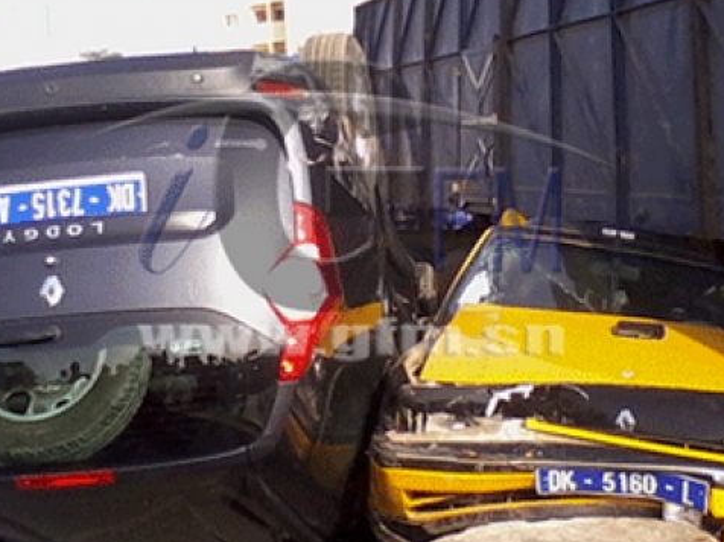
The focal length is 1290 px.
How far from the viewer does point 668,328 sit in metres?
5.45

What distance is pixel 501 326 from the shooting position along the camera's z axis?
5408 millimetres

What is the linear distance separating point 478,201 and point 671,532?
25.5 ft

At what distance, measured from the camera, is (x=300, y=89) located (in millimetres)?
4581

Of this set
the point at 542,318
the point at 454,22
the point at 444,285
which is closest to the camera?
the point at 542,318

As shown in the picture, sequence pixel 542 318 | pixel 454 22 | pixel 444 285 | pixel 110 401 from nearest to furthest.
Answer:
pixel 110 401
pixel 542 318
pixel 444 285
pixel 454 22

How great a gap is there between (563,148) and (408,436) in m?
5.19

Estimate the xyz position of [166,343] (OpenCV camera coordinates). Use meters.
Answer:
(-0.63, 0.23, 4.17)

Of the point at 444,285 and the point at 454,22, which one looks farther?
the point at 454,22

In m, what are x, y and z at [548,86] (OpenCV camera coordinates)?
(1.40, -1.39, 9.62)

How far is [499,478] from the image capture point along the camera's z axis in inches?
176

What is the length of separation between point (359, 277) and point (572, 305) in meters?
1.28

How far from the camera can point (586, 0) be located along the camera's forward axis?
872cm

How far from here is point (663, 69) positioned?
7.49 metres

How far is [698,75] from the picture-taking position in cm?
703

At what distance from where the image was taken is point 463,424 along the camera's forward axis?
15.3 ft

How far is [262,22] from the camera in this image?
77270mm

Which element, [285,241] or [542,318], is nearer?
[285,241]

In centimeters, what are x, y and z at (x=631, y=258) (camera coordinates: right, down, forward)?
(131, -6, 621)

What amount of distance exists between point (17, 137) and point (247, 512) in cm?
149

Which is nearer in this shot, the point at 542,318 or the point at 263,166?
the point at 263,166

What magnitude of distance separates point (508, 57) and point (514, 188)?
1.09 meters

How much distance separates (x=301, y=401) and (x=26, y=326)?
3.05 ft
